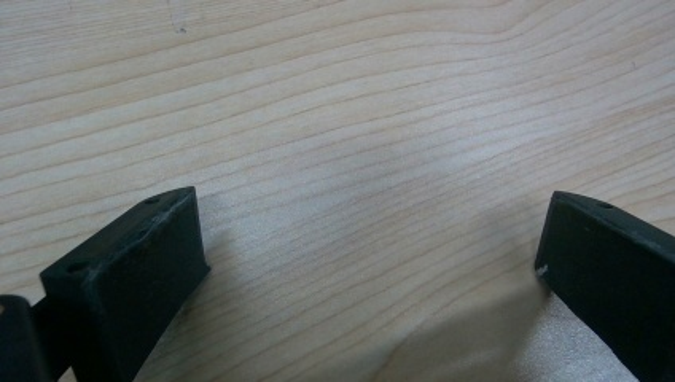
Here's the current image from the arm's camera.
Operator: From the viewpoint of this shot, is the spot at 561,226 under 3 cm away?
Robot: No
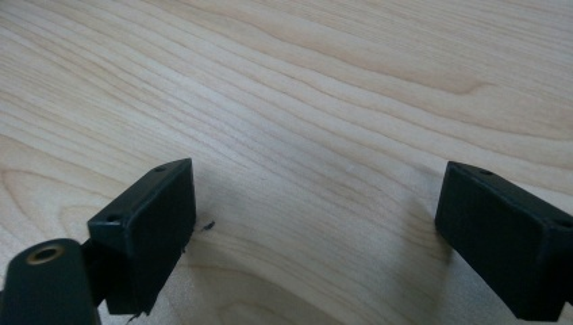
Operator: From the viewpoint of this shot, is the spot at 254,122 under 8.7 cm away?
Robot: No
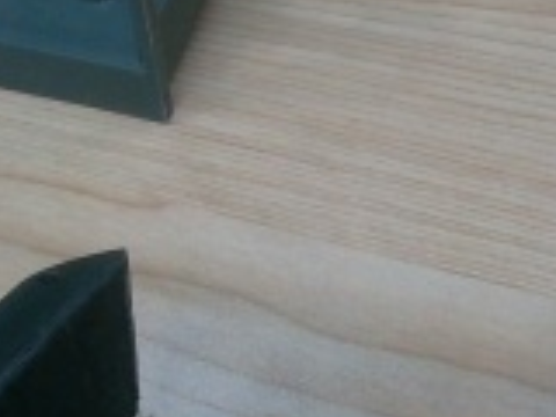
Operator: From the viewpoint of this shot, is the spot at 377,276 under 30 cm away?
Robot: Yes
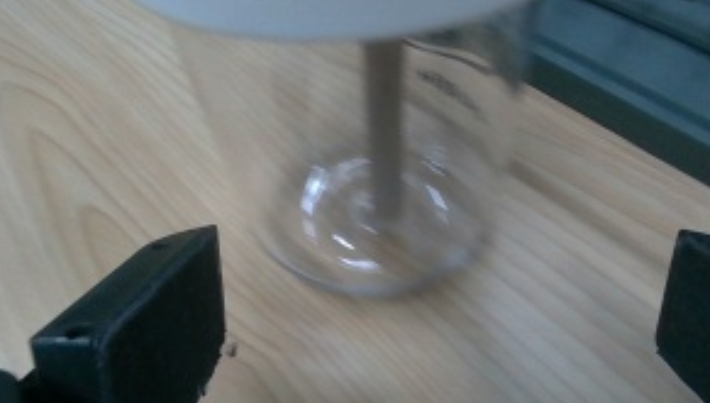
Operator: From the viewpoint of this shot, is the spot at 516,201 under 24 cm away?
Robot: Yes
